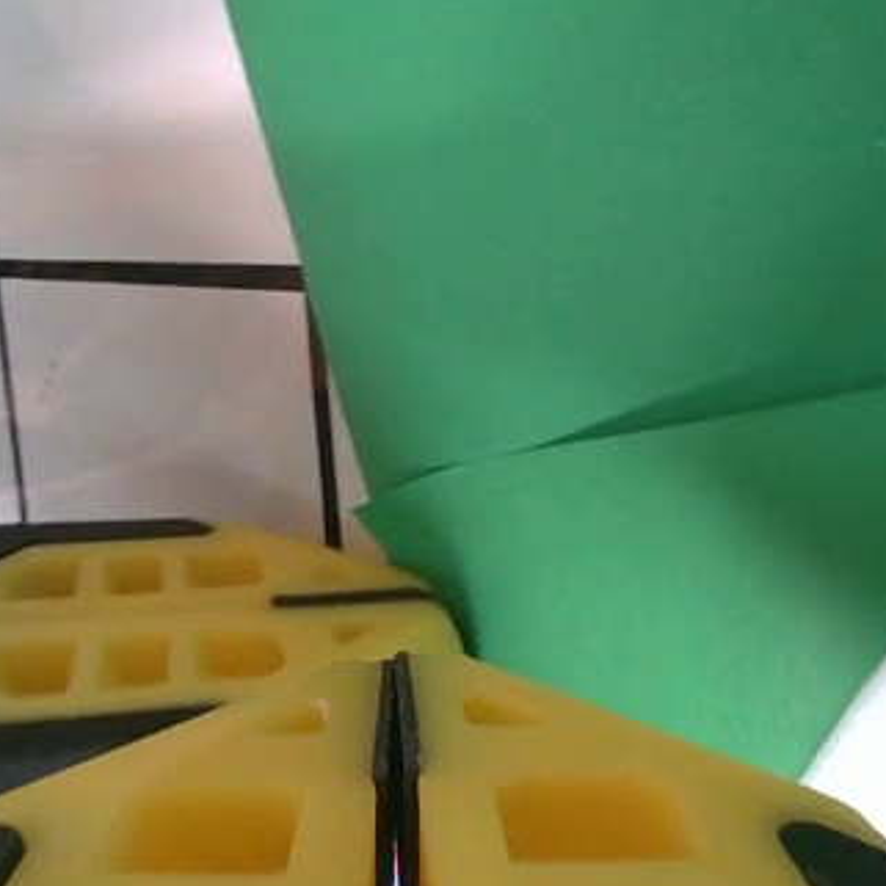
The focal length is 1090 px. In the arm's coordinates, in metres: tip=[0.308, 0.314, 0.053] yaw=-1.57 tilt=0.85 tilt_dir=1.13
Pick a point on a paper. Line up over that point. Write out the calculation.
Paper: pixel (666, 92)
Where the gripper would land: (668, 576)
Offset right in the image ≈ 0.000 m
Offset up in the image ≈ 0.053 m
Image right, in the arm's axes = (cos(yaw), sin(yaw)) = (cos(-1.57), sin(-1.57)) = (0.001, -1.000)
Image up, in the arm's axes = (-sin(yaw), cos(yaw)) = (1.000, 0.001)
Move = offset right × image right + offset up × image up = 0.000 × (0.001, -1.000) + 0.053 × (1.000, 0.001) = (0.053, 0.000) m
Goal = tip + move = (0.308, 0.314) + (0.053, 0.000) = (0.361, 0.314) m
Distance to move = √(0.053² + 0.000²) = 0.053 m
Lined up before moving (within 0.02 m)? 0.053 ≥ 0.02, so no
